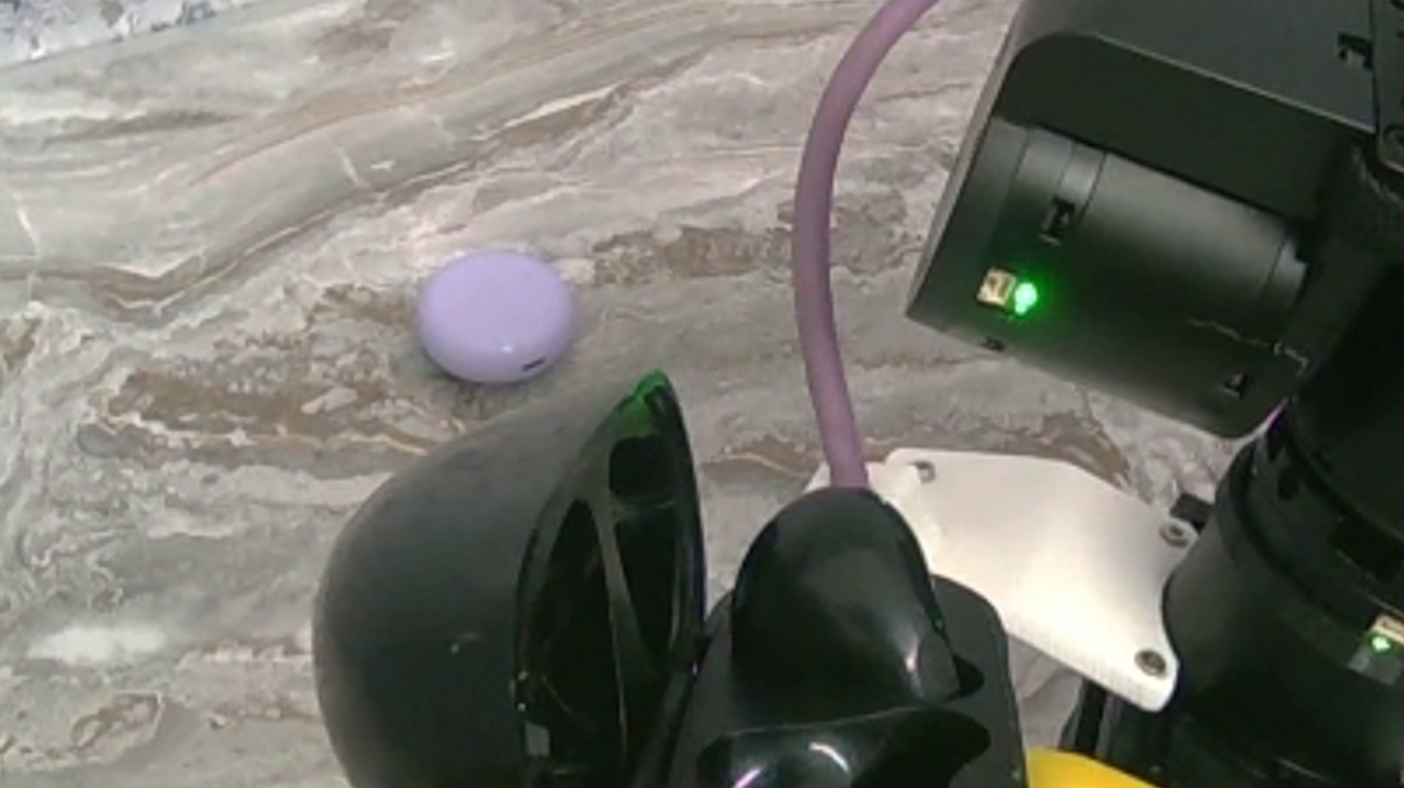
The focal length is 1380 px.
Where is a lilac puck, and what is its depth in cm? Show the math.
Location: (495, 320)
Edge pixels: (418, 316), (575, 316)
Size in the image = 575 − 418 = 157 px
Real size ≈ 4.9 cm
Depth = focal length × real size / size in the image = 1380 × 4.9 / 157 = 43.1 cm
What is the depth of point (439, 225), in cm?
48.6
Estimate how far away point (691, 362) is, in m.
0.453
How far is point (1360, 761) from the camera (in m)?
0.246
